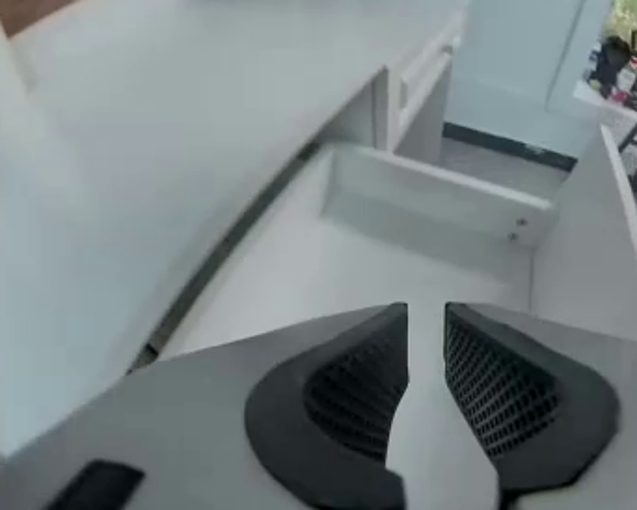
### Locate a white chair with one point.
No white chair in view, so I can't say.

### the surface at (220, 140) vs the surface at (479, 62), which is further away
the surface at (479, 62)

